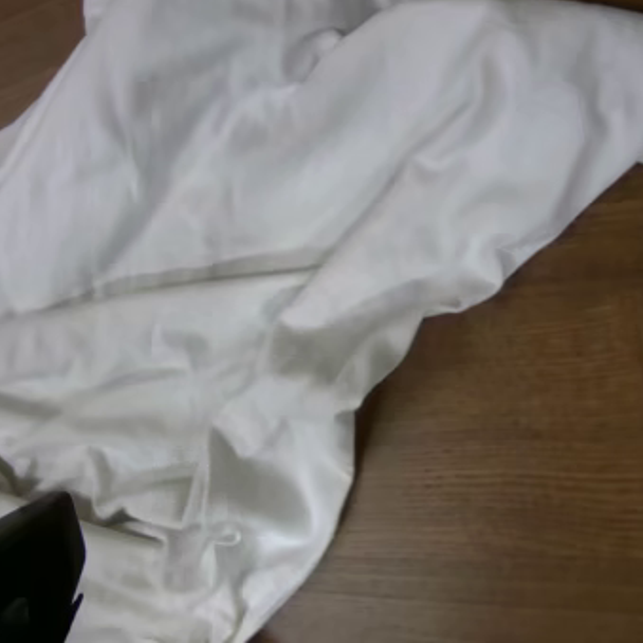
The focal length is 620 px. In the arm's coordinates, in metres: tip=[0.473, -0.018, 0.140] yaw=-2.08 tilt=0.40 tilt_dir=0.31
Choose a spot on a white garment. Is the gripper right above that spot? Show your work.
White garment: at (118, 308)
Spot straight below the gripper: (508, 332)
Offset right in the image ≈ -0.180 m
Offset up in the image ≈ 0.000 m
Image right, in the arm's axes = (cos(yaw), sin(yaw)) = (cos(-2.08), sin(-2.08)) = (-0.487, -0.873)
Image up, in the arm's axes = (-sin(yaw), cos(yaw)) = (0.873, -0.487)
Move = offset right × image right + offset up × image up = -0.180 × (-0.487, -0.873) + 0.000 × (0.873, -0.487) = (0.088, 0.157) m
New position = tip + move = (0.473, -0.018) + (0.088, 0.157) = (0.561, 0.139) m
Distance to move = √(0.088² + 0.157²) = 0.180 m
Lined up (within 0.02 m)? 0.180 ≥ 0.02, so no
